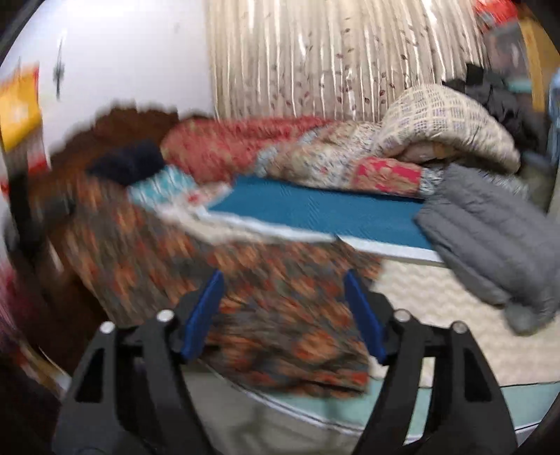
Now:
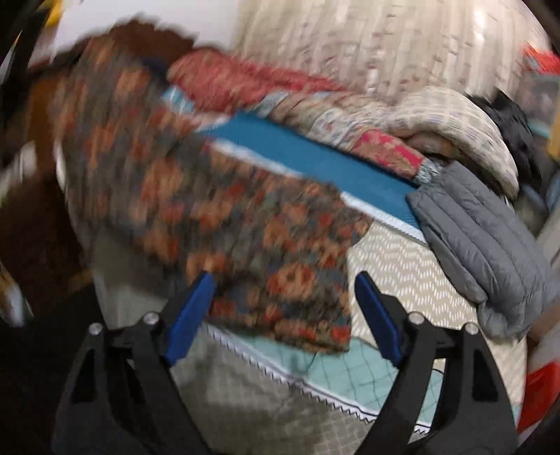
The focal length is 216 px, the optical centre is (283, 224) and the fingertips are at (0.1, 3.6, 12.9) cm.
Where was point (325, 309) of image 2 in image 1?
[343, 358]
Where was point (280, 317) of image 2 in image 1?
[305, 373]
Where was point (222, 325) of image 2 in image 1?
[259, 391]
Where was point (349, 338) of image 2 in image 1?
[367, 379]
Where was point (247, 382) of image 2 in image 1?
[288, 431]
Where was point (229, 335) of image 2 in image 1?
[266, 398]
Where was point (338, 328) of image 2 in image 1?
[358, 375]
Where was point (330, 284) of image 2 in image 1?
[348, 339]
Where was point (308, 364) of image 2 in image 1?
[337, 409]
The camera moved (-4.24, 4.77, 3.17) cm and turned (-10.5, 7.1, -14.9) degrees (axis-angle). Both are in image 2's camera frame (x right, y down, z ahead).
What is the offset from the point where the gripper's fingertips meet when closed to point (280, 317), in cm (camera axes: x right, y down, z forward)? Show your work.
Match in image 1: (305, 373)
Lens distortion: too large to triangulate
Depth: about 23.2 cm
Right of the camera: about -0.3 cm
Down from the camera: about 10.7 cm
Offset = (right, down, depth) - fingertips = (-0.3, 10.7, 23.2) - (0.1, 3.6, 12.9) = (-0.4, 7.1, 10.3) cm
Between the fingers? no
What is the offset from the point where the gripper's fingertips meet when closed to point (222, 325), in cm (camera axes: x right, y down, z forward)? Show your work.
Match in image 1: (259, 391)
Lens distortion: too large to triangulate
Depth: about 24.1 cm
Right of the camera: about -7.6 cm
Down from the camera: about 12.7 cm
Offset = (right, down, depth) - fingertips = (-7.6, 12.7, 24.1) - (0.1, 3.6, 12.9) = (-7.7, 9.1, 11.2) cm
Between the fingers? no
